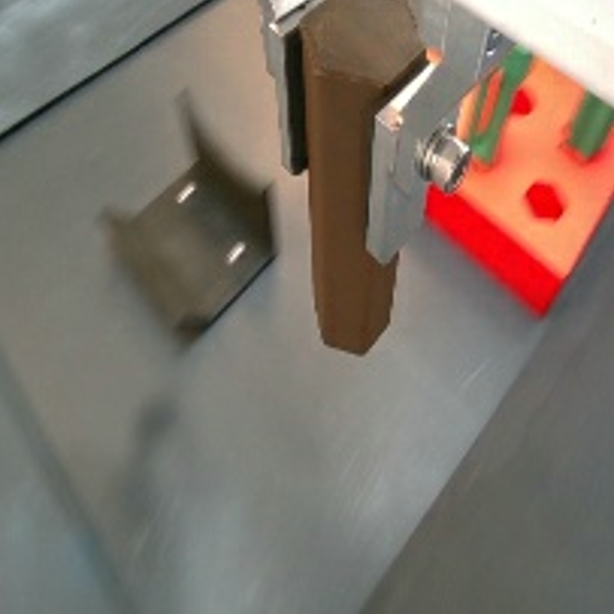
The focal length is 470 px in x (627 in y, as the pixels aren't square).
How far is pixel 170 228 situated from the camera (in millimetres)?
444

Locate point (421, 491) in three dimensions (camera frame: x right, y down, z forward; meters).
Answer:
(0.085, 0.103, 0.351)

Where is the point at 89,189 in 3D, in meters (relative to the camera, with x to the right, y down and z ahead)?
(-0.217, -0.089, 0.475)

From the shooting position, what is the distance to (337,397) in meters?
0.381

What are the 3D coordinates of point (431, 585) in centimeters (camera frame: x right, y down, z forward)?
(7.7, 12.9, 29.4)

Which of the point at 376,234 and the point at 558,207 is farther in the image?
the point at 558,207

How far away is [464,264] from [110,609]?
1.123ft

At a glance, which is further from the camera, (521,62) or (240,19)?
(240,19)

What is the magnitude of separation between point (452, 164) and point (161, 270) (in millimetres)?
342

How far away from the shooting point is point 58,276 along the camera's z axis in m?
0.435

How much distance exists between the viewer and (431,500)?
349 mm

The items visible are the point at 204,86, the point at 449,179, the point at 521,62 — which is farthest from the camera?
the point at 204,86

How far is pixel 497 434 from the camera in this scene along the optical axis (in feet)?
1.129

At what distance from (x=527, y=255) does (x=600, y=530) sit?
0.587 ft

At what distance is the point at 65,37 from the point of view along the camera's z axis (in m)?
0.520

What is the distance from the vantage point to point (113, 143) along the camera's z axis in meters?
0.498

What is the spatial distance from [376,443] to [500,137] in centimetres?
21.5

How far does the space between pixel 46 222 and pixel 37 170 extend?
0.187 feet

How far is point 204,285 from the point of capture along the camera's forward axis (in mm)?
418

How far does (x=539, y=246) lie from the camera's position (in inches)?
14.62

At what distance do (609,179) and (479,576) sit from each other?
28.6cm

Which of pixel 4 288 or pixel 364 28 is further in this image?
pixel 4 288

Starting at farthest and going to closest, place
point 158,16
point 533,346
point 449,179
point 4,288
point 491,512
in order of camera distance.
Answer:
point 158,16 > point 4,288 > point 533,346 > point 491,512 > point 449,179
